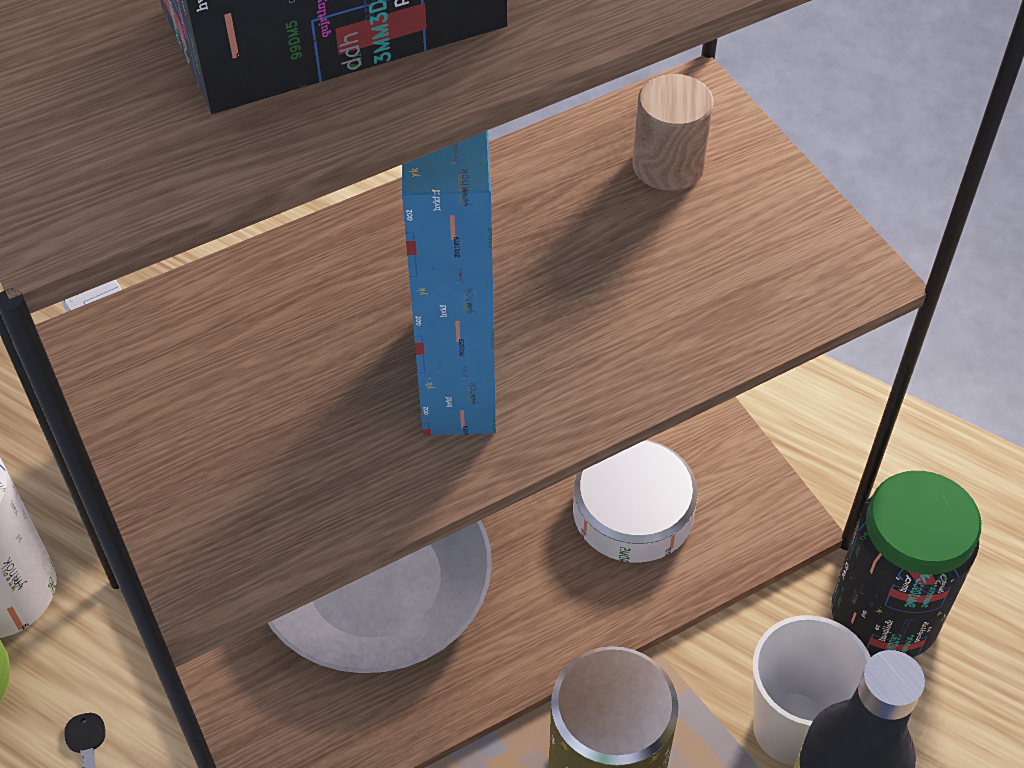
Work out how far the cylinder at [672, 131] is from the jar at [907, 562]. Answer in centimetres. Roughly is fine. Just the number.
30

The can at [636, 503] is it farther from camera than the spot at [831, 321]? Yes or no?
Yes.

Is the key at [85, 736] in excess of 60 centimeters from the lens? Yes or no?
Yes.

